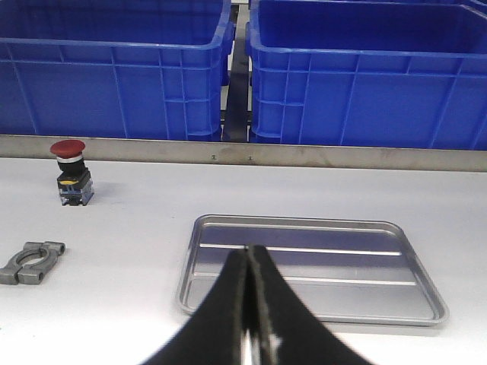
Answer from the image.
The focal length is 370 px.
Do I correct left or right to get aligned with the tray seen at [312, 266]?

Going by the photo, right.

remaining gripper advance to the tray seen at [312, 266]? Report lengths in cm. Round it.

I'd say 22cm.

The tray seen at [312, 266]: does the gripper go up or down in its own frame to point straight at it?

Go down.

